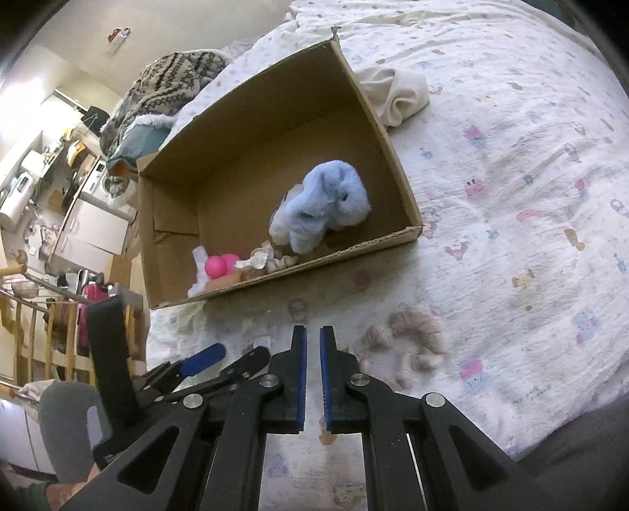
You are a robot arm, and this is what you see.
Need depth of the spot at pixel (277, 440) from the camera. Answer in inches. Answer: 7.5 in.
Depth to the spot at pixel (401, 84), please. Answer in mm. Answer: 202 mm.
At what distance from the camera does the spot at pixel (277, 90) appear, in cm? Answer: 18.8 cm.
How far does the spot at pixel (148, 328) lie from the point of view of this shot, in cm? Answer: 132.3 cm.
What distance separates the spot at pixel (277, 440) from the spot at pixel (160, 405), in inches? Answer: 4.8 in.
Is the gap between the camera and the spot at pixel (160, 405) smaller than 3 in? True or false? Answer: False.
